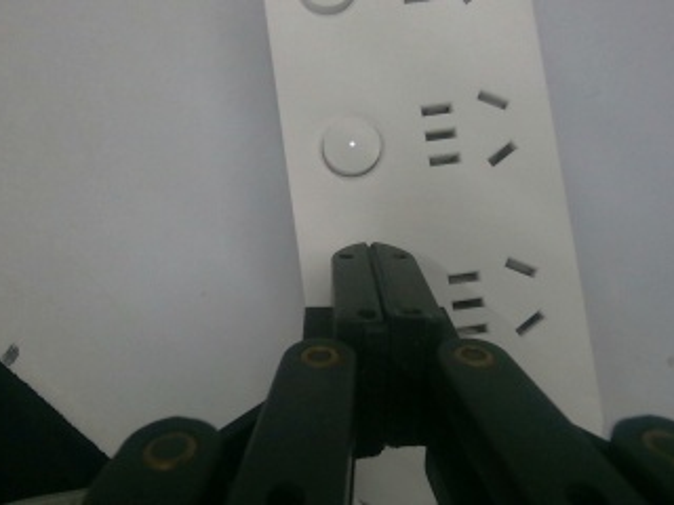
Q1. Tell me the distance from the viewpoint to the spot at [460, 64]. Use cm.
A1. ~11.3cm

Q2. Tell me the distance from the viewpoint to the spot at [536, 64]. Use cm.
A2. ~11.4cm

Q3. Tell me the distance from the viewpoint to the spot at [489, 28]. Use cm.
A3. ~11.4cm

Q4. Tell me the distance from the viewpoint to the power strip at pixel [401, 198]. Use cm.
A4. ~11.0cm

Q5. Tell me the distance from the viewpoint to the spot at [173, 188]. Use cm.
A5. ~14.1cm

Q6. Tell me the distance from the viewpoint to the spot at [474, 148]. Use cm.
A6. ~11.2cm

